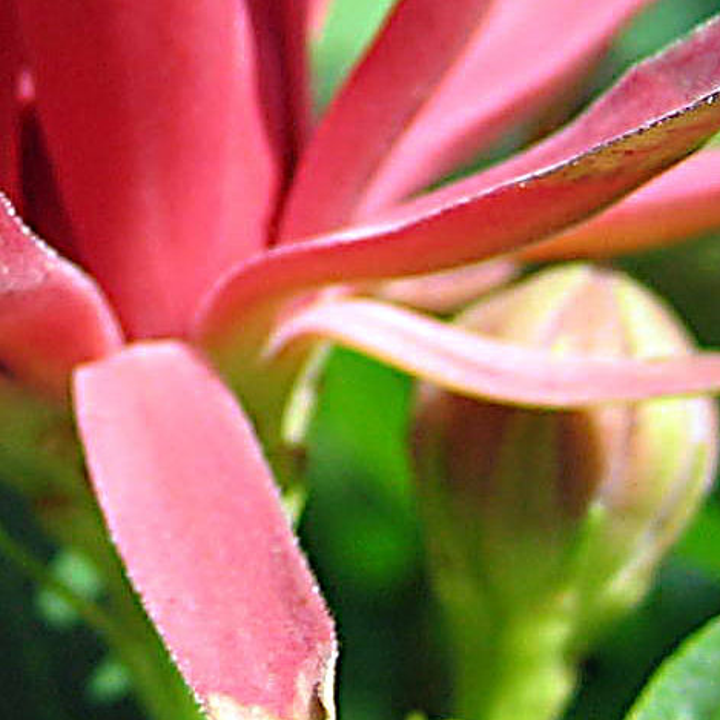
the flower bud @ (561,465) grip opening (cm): 1
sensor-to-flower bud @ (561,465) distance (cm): 11
